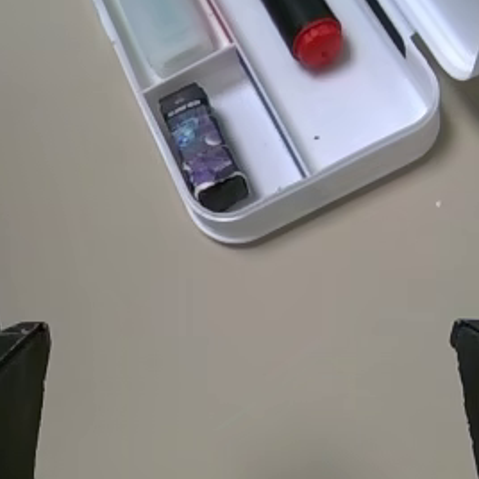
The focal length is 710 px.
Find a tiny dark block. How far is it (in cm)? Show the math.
Pixel: (202, 149)
Endpoints: (177, 162), (224, 140)
Size in pixels = sqrt((224 - 177)**2 + (162 - 140)**2) = 52 px
Actual size ~ 1.7 cm
Depth = focal length * actual size / size in pixels = 710 * 1.7 / 52 = 23.2 cm
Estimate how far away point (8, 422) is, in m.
0.10
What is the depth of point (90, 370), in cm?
22.7
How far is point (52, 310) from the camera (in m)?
0.24
